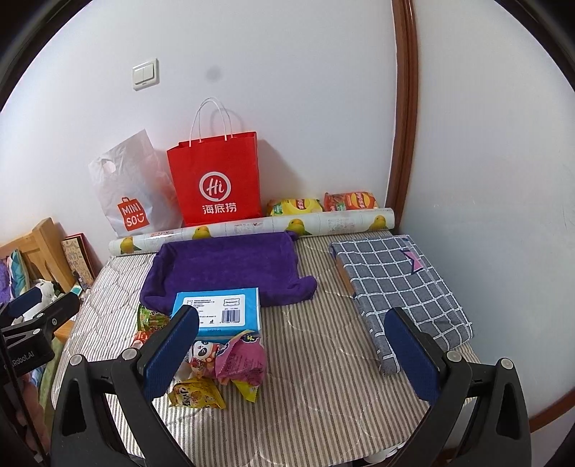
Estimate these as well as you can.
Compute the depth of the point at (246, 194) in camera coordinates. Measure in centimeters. I'd say 56 centimeters.
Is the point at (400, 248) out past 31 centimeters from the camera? Yes
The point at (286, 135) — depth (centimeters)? Depth: 60 centimeters.
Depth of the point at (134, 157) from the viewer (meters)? About 0.41 meters.
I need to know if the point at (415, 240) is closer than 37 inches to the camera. Yes
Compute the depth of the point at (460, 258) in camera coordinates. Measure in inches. 19 inches, roughly.
